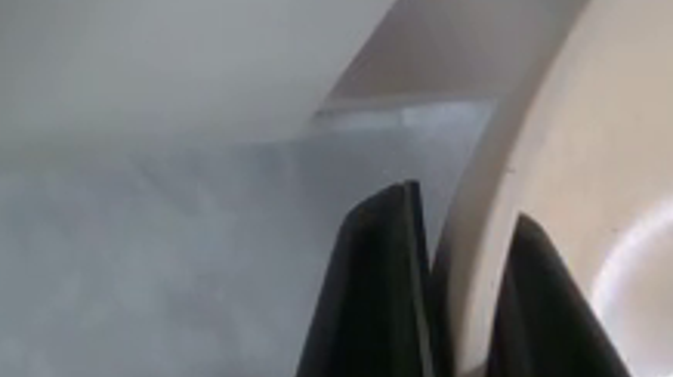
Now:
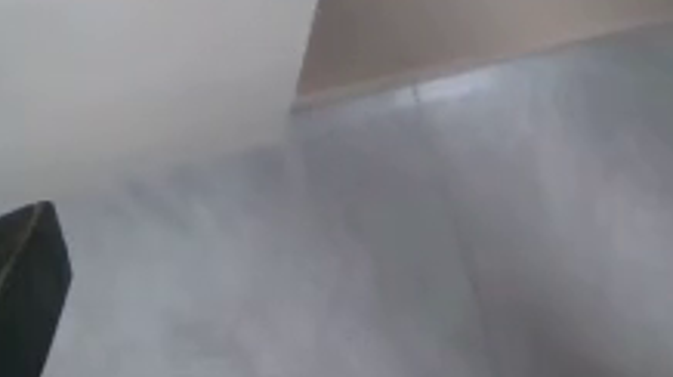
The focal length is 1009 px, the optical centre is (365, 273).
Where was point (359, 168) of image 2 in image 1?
[348, 174]
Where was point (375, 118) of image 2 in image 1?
[366, 132]
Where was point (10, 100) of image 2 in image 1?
[119, 68]
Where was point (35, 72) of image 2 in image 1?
[154, 47]
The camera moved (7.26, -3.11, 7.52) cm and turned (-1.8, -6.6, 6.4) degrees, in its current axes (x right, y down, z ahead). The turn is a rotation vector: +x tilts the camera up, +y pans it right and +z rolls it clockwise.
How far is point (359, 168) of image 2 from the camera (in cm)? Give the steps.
Same point in image 1: (348, 174)
Lens distortion: small
With the camera's turn undone = (348, 174) rotated by (1.8, 6.6, -6.4) degrees = (452, 137)
Disparity in x = 452 - 359 = 93 px
Pixels from centre = 452 - 365 = 87 px
Depth = (focal length * move right - pixels from centre * move ahead) / disparity = (1009 * 7.26 - 87 * 7.52) / 93 = (7325.34 - 654.24) / 93 = 6671.1 / 93 = 71.7 cm
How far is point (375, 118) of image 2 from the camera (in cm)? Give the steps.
Same point in image 1: (366, 132)
Lens distortion: small
With the camera's turn undone = (366, 132) rotated by (1.8, 6.6, -6.4) degrees = (465, 93)
Disparity in x = 465 - 375 = 90 px
Pixels from centre = 465 - 365 = 100 px
Depth = (focal length * move right - pixels from centre * move ahead) / disparity = (1009 * 7.26 - 100 * 7.52) / 90 = (7325.34 - 752) / 90 = 6573.34 / 90 = 73.0 cm
